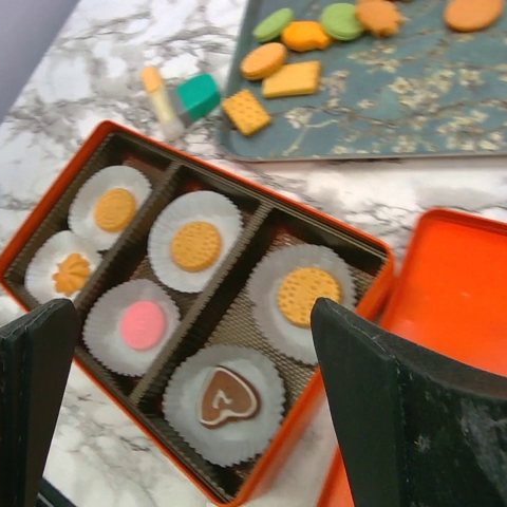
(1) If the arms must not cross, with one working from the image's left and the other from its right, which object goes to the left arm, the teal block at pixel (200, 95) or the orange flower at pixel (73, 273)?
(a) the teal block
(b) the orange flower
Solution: b
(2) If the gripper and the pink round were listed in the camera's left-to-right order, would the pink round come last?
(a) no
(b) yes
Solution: a
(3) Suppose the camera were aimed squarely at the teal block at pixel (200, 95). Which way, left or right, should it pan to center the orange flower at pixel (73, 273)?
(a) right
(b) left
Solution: b
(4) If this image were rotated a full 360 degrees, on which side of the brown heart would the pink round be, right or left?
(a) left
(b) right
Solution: a
